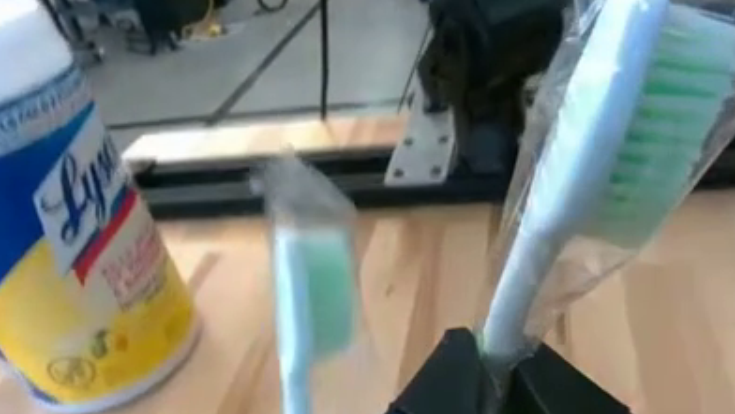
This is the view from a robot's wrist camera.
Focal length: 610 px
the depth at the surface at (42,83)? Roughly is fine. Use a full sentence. The surface at (42,83) sits 318 mm from the camera.
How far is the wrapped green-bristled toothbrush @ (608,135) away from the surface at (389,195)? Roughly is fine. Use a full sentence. In the real scene, the wrapped green-bristled toothbrush @ (608,135) and the surface at (389,195) are separated by 478 mm, point to point.
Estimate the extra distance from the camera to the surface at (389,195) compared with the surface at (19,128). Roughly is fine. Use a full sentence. Compared with the surface at (19,128), the surface at (389,195) is farther from the lens by 249 mm.
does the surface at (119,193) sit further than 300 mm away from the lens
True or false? True.
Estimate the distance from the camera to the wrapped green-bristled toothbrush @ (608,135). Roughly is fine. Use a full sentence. The wrapped green-bristled toothbrush @ (608,135) is at a depth of 82 mm.
